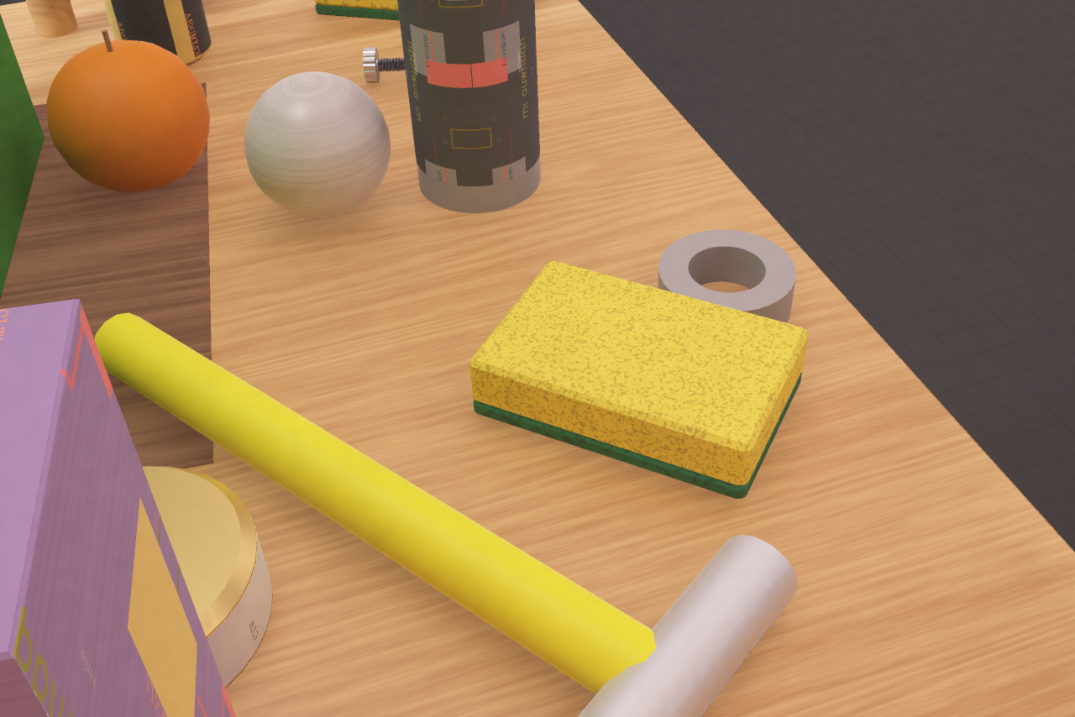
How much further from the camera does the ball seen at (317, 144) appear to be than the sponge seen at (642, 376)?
8.4cm.

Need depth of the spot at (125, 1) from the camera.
63.7cm.

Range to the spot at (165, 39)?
65.3cm.

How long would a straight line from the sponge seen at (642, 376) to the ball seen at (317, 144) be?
18.7cm.

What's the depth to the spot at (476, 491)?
41.7cm.

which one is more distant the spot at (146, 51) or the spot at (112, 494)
The spot at (146, 51).

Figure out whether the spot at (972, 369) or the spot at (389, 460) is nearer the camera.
The spot at (389, 460).

